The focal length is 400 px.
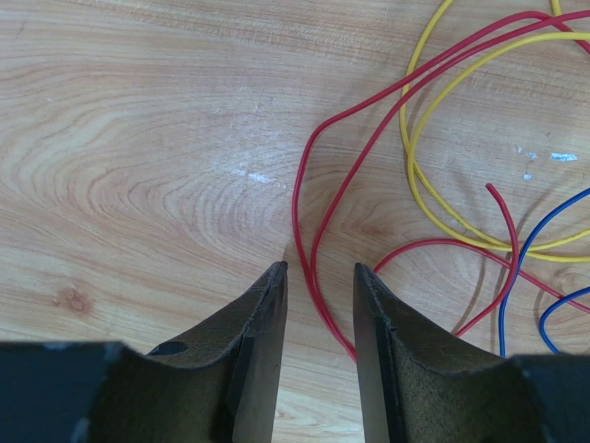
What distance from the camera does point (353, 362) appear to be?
164mm

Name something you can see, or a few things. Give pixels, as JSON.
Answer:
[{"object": "red cable", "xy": [304, 212]}, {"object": "blue cable", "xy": [576, 198]}, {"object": "yellow cable", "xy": [407, 139]}]

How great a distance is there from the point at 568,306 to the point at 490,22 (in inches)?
4.27

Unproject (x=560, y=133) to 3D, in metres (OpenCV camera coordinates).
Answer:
(0.092, -0.030, 0.131)

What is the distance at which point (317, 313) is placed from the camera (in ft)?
0.53

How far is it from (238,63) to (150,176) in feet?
0.17

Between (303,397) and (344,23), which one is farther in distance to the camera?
(303,397)

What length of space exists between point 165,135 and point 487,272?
0.428ft

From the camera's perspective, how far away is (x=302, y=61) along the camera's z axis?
0.446 feet

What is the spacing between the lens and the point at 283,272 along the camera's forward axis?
0.444 feet

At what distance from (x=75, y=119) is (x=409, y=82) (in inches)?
4.74

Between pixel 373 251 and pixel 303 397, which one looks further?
pixel 303 397

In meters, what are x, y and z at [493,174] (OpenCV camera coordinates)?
(0.071, -0.017, 0.137)

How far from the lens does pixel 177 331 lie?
0.557 ft

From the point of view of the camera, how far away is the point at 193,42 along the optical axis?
0.14m

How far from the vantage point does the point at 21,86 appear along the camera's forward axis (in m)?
0.15

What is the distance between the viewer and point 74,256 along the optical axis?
166 millimetres
